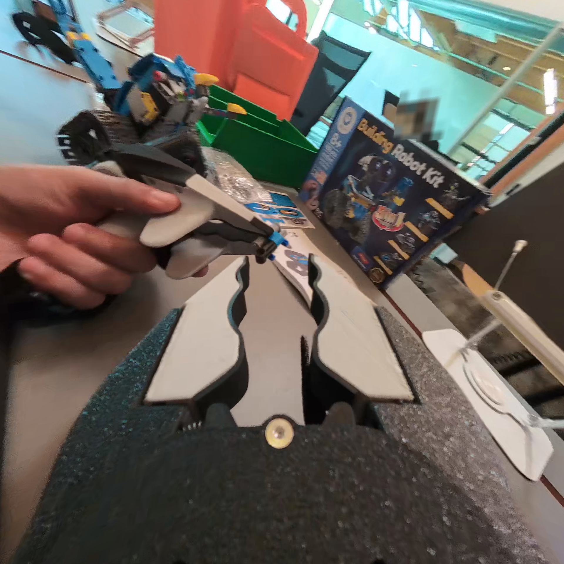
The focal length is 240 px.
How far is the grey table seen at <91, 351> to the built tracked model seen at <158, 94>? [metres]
The distance from the grey table seen at <91, 351> to the built tracked model seen at <158, 94> is 0.274 m.
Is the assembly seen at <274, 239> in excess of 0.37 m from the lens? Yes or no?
No.
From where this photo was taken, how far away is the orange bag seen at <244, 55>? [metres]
From the look of it, the orange bag seen at <244, 55> is 0.530 m from the camera.
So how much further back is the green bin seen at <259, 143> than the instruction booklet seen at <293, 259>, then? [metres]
Behind the instruction booklet seen at <293, 259>, at a greater camera distance, sits the green bin seen at <259, 143>, by 0.091 m.
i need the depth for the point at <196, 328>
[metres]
From where the picture was taken, the point at <196, 328> is about 0.083 m away.
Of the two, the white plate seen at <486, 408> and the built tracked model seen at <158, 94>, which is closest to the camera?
Of the two, the white plate seen at <486, 408> and the built tracked model seen at <158, 94>, the one nearest the camera is the built tracked model.
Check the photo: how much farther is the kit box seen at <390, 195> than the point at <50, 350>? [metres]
The additional distance from the camera to the kit box seen at <390, 195>, beyond the point at <50, 350>, is 0.256 m.
